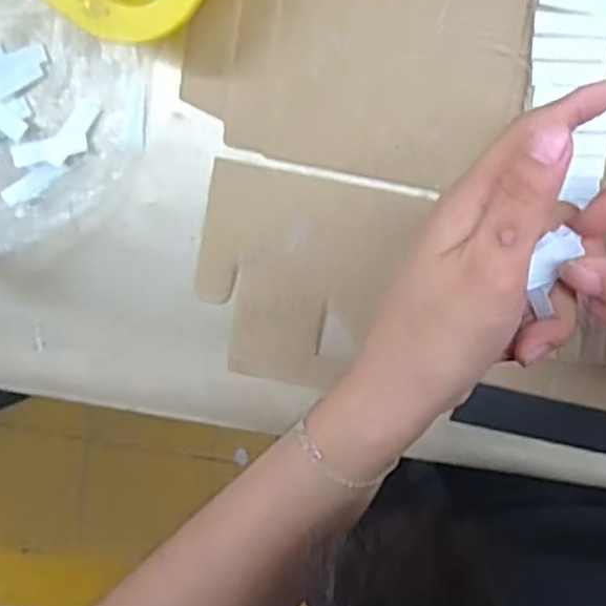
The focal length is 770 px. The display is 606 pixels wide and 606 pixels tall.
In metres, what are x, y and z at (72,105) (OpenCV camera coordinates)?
(-0.112, -0.101, 0.414)

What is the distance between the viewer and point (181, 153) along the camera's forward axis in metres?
0.405

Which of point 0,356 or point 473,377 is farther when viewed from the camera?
point 0,356

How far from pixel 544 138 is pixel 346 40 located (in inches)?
5.95

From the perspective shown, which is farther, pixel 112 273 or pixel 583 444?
pixel 112 273

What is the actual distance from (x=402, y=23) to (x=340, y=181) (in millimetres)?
82

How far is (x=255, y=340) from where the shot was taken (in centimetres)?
41.4

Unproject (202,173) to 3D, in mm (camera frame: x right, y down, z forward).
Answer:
(-48, -66, 403)

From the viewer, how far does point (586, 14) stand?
1.100 ft

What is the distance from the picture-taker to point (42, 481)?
4.346ft

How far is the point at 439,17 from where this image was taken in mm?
356

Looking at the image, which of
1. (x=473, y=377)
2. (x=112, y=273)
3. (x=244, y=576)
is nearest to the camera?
(x=473, y=377)

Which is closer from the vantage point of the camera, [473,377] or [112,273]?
[473,377]

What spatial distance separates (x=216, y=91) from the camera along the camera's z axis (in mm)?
394

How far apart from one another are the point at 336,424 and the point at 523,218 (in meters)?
0.102

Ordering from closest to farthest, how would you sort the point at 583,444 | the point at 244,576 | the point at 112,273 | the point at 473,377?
1. the point at 473,377
2. the point at 244,576
3. the point at 583,444
4. the point at 112,273

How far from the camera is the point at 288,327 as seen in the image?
1.342ft

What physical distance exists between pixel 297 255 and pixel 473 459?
140 mm

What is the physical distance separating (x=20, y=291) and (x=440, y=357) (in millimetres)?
267

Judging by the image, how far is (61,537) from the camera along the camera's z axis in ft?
4.345

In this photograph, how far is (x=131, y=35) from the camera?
0.359 m

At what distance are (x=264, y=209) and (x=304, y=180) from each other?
2.6 centimetres

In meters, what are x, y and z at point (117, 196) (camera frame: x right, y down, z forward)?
(-0.090, -0.055, 0.416)
